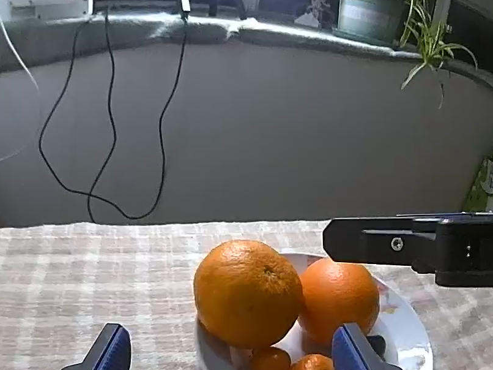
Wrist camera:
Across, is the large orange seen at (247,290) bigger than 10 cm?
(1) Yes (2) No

(2)

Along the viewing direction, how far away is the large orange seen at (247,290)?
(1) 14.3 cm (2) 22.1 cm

(2)

